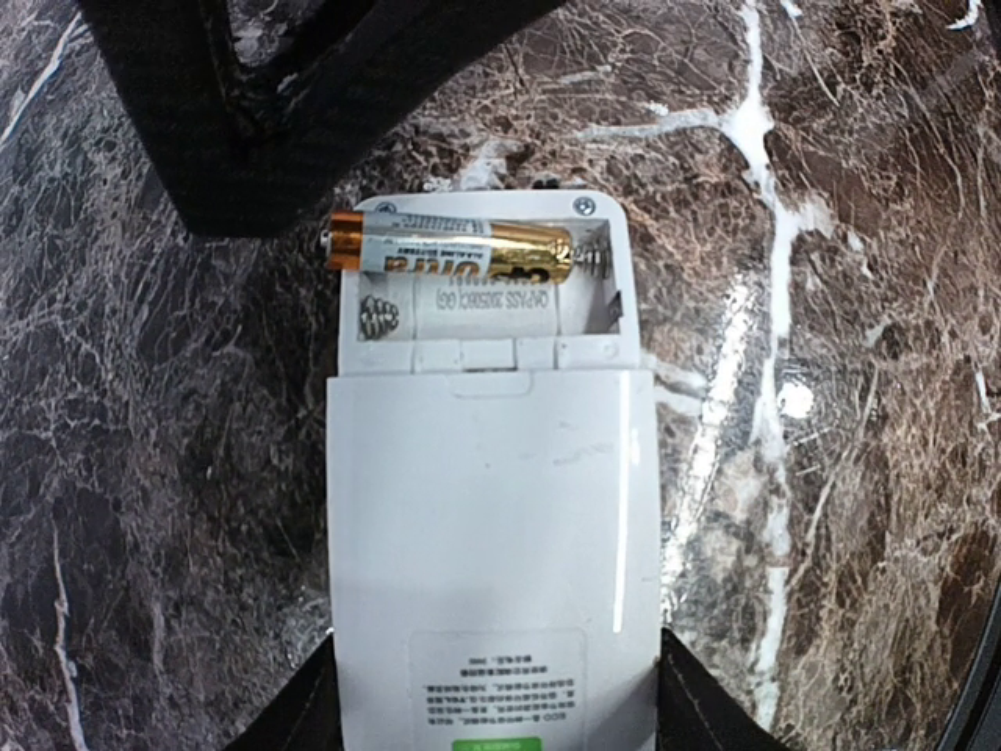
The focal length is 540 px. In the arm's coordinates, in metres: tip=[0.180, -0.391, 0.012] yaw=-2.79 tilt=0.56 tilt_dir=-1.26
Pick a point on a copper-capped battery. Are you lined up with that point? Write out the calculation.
Copper-capped battery: at (418, 243)
Spot straight below the gripper: (499, 662)
Error right in the picture ≈ -0.012 m
Error up in the picture ≈ 0.075 m
Picture right, in the arm's axes = (cos(yaw), sin(yaw)) = (cos(-2.79), sin(-2.79)) = (-0.939, -0.344)
Picture up, in the arm's axes = (-sin(yaw), cos(yaw)) = (0.344, -0.939)
Move = error right × picture right + error up × picture up = -0.012 × (-0.939, -0.344) + 0.075 × (0.344, -0.939) = (0.037, -0.066) m
New position = tip + move = (0.180, -0.391) + (0.037, -0.066) = (0.217, -0.457) m
Distance to move = √(0.037² + (-0.066)²) = 0.076 m
Lined up (within 0.02 m)? 0.076 ≥ 0.02, so no
